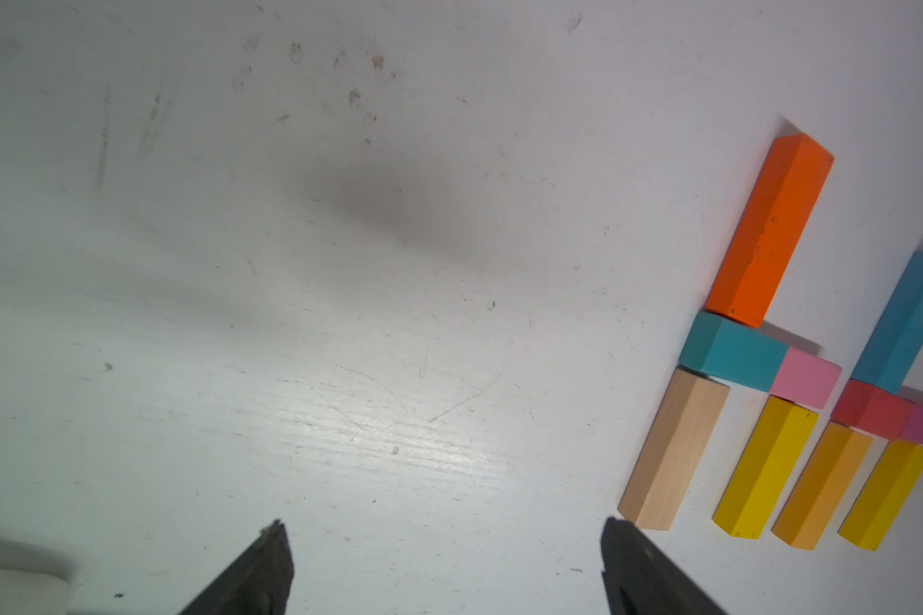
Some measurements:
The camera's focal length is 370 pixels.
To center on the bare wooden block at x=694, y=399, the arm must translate right.
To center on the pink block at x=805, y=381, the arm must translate right.
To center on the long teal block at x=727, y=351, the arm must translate right.
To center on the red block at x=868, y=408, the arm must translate right.
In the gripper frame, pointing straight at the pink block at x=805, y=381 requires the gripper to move down.
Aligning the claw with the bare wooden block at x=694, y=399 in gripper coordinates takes 12.9 cm right and 3.4 cm down.
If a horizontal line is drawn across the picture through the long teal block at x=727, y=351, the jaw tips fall below it.
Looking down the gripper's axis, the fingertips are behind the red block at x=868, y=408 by 14.1 cm.
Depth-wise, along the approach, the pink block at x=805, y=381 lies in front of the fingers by 12.5 cm.
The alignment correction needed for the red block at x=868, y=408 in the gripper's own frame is 28.3 cm right and 7.2 cm down.
